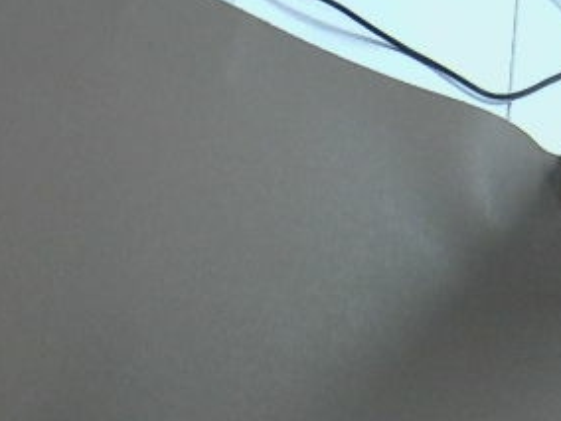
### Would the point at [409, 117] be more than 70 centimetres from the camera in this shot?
Nope.

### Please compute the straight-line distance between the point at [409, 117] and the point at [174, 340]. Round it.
13 centimetres.

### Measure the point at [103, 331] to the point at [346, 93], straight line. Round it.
13 centimetres.

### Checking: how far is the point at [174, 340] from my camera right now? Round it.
24 centimetres.

